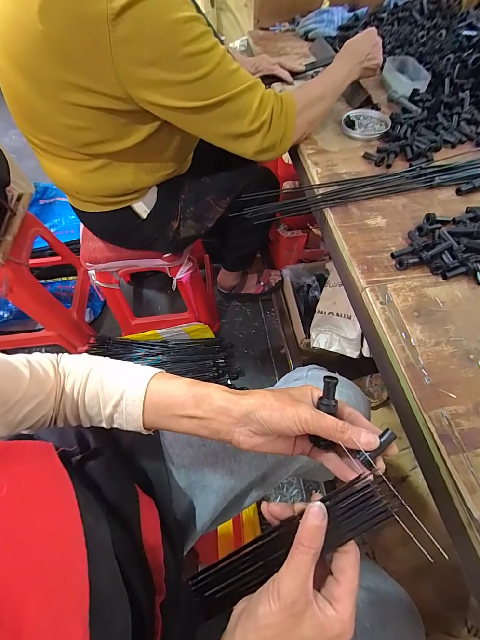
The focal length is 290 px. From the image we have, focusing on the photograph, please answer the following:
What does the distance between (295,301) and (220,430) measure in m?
0.789

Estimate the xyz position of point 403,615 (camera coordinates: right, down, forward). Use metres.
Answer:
(0.216, 0.391, 0.380)

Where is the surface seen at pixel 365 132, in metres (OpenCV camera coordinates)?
(0.242, -0.362, 0.552)

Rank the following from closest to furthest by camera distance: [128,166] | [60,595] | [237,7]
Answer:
[60,595] < [128,166] < [237,7]

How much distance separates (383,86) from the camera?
621 millimetres

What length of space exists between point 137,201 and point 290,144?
346 mm

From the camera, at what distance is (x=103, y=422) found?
12.78 inches

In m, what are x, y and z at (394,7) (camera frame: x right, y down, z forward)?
(0.391, -0.791, 0.726)

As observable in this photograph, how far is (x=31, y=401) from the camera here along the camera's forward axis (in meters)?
0.285

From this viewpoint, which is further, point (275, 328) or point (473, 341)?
point (275, 328)

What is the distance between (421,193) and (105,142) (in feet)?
1.833

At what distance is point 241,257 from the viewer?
0.848 meters

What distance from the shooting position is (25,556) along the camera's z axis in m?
0.160

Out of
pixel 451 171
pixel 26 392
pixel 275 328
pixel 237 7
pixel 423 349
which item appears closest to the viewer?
pixel 26 392

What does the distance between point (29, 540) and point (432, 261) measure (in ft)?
1.586

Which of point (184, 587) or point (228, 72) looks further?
point (228, 72)

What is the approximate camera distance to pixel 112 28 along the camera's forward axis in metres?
0.380

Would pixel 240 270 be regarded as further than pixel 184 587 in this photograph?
Yes

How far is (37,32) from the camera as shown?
1.274 feet

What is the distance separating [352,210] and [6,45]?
0.568 metres

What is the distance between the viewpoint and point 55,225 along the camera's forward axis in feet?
4.639

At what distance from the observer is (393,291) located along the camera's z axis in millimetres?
376

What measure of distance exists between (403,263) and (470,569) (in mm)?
865
